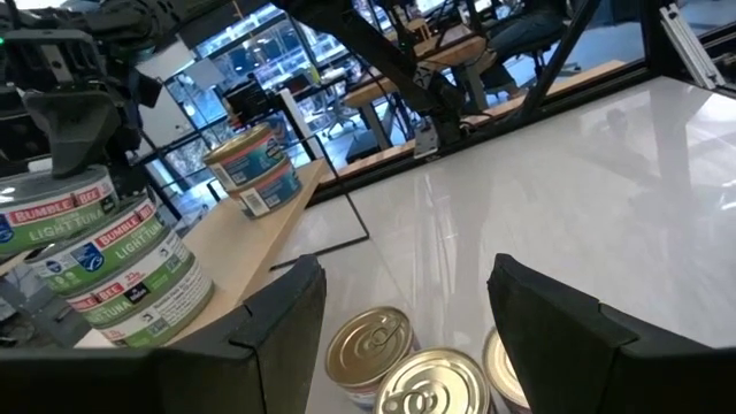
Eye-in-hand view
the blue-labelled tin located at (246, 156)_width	2 inches
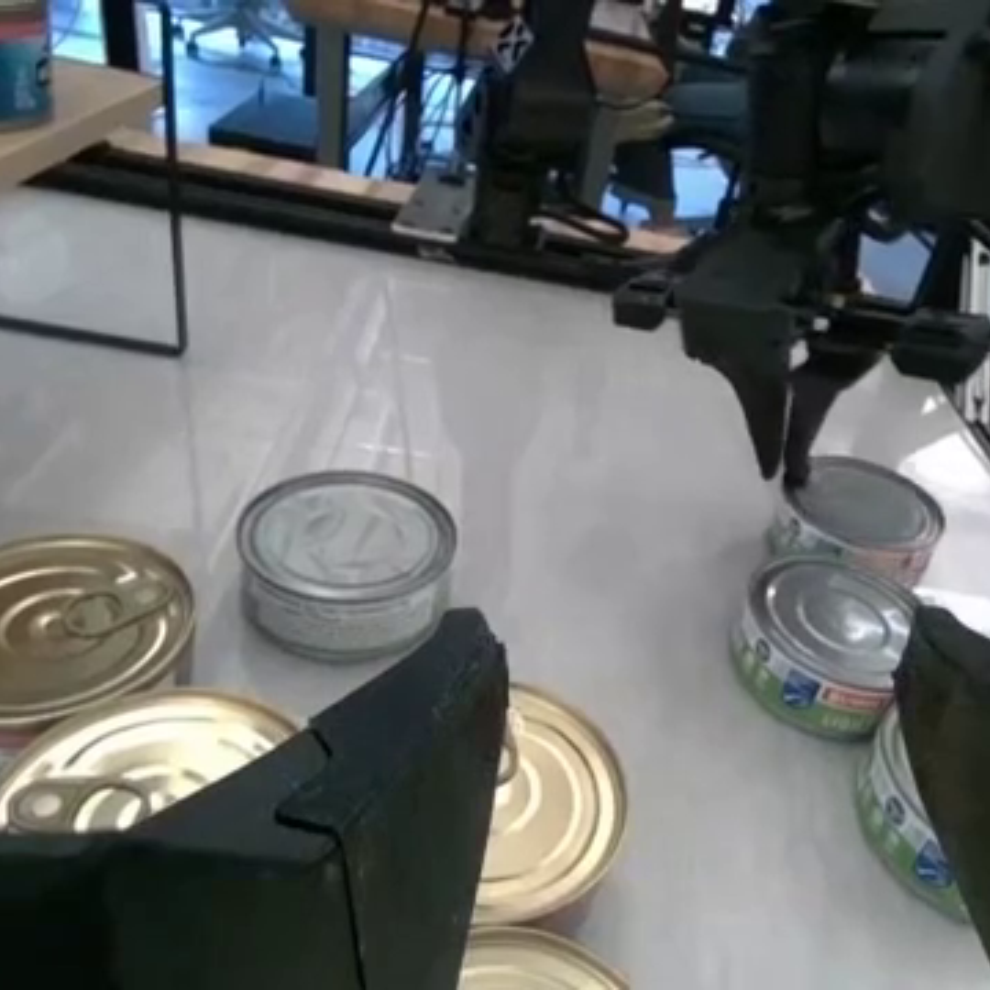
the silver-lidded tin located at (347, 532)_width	3 inches
